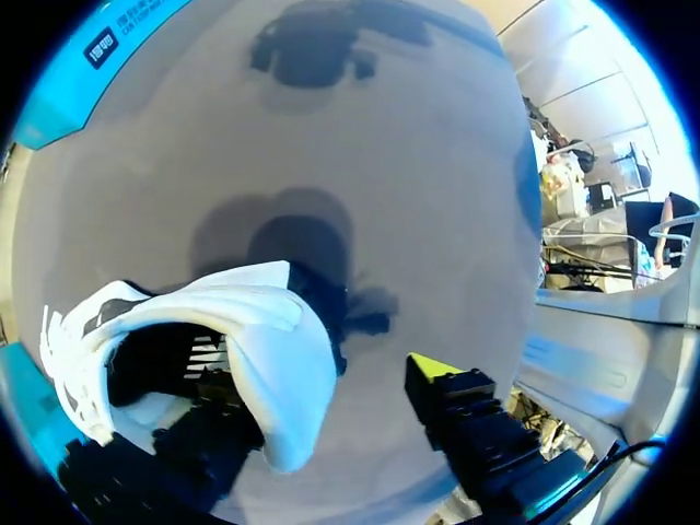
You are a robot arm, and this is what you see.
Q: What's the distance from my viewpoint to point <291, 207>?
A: 16.4 cm
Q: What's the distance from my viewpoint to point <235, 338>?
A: 7.0 cm
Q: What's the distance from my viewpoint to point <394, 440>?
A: 18.7 cm
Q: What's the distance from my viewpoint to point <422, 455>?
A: 19.6 cm
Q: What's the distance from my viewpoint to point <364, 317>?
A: 17.7 cm
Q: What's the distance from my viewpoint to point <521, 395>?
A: 128.9 cm
